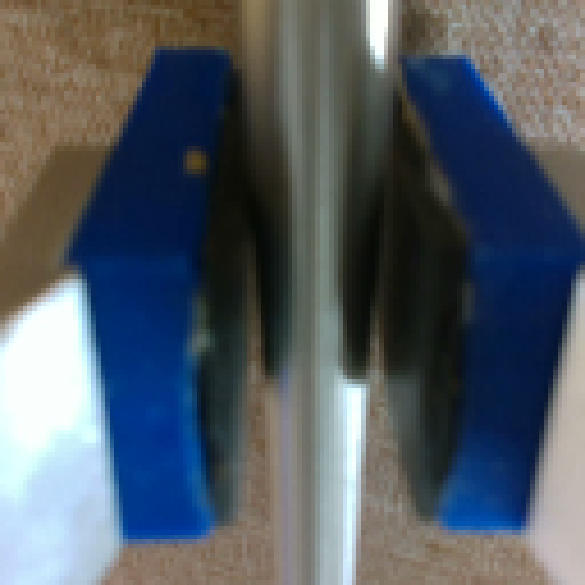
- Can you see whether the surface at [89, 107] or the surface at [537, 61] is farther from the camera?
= surface at [89, 107]
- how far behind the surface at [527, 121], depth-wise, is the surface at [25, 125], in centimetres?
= 4.3
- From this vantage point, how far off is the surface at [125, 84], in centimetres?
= 26.7
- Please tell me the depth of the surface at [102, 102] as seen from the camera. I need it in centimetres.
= 27.1
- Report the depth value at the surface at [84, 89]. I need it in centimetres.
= 26.9
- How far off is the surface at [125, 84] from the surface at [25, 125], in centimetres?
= 5.9
